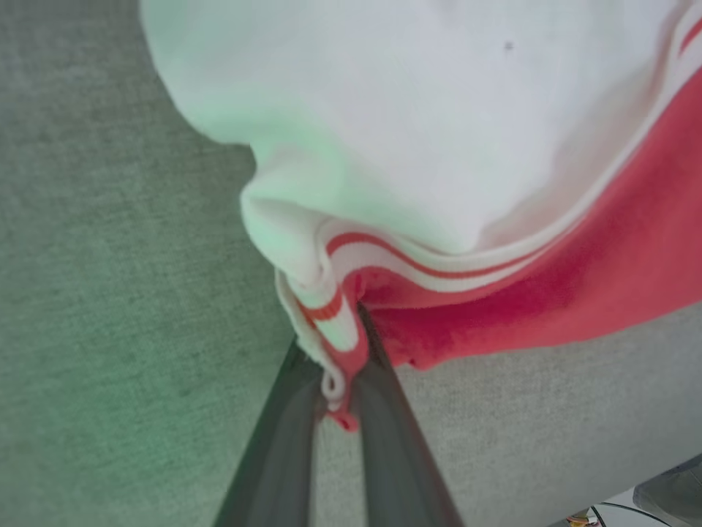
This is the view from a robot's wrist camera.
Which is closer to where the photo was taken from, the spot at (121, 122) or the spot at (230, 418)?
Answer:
the spot at (121, 122)
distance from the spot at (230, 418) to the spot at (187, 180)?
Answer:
6.6 centimetres
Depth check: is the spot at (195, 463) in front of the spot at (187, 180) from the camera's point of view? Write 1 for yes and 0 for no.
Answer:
0
